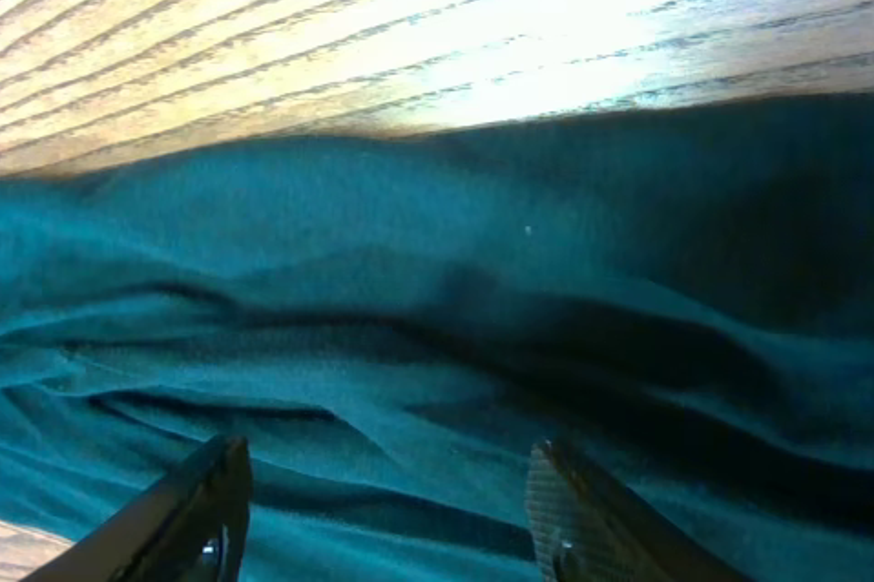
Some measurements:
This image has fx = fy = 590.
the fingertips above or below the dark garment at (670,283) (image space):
below
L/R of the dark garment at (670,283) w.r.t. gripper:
right
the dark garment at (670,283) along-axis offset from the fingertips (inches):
1.4
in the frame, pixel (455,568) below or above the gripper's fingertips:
below
